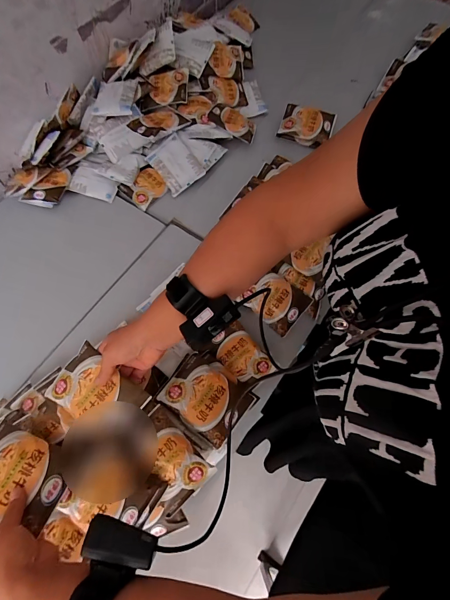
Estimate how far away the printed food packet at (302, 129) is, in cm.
76.8
